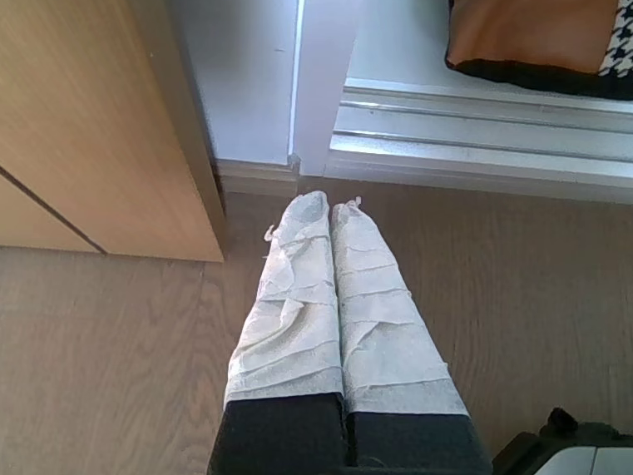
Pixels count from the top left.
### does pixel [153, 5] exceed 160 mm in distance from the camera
Yes.

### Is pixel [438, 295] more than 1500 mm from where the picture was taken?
No.

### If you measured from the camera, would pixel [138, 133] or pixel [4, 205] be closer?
Pixel [138, 133].

